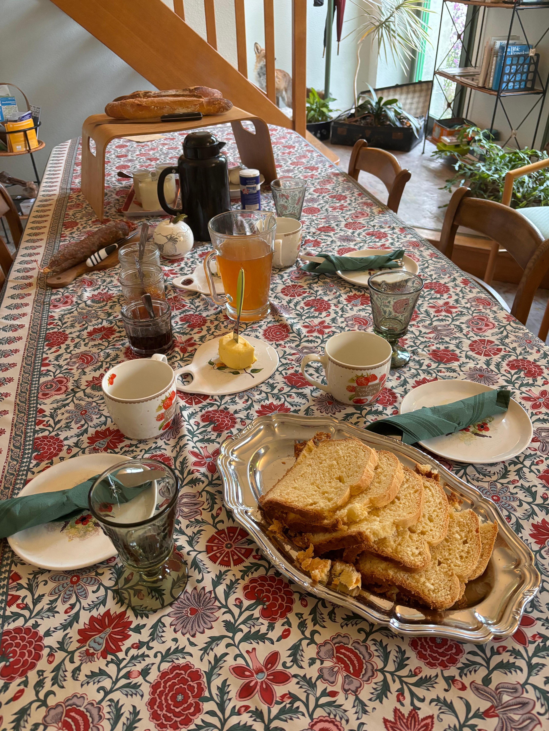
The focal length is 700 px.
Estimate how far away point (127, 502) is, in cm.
74.2
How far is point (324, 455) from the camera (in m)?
0.863
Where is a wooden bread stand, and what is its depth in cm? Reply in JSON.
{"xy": [127, 127], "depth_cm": 154.1}
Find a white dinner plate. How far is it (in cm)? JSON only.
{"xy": [475, 439], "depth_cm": 92.2}
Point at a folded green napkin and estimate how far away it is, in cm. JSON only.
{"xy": [442, 417], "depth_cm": 92.4}
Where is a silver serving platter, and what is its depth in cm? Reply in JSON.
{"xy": [481, 593], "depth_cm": 73.3}
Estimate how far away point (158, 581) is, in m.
0.768
